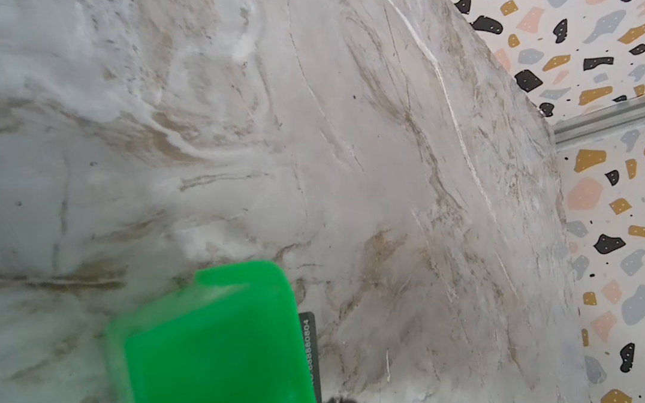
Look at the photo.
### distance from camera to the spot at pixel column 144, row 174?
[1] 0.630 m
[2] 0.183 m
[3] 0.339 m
[2] 0.183 m

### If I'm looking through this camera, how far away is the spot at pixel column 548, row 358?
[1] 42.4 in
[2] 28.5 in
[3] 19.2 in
[3] 19.2 in

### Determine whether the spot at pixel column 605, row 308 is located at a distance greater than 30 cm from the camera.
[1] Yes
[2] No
[1] Yes

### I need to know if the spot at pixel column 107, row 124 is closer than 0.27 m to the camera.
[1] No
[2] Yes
[2] Yes

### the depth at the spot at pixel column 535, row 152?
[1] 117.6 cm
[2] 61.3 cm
[2] 61.3 cm

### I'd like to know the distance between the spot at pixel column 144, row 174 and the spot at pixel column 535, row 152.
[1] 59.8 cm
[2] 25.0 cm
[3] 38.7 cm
[1] 59.8 cm

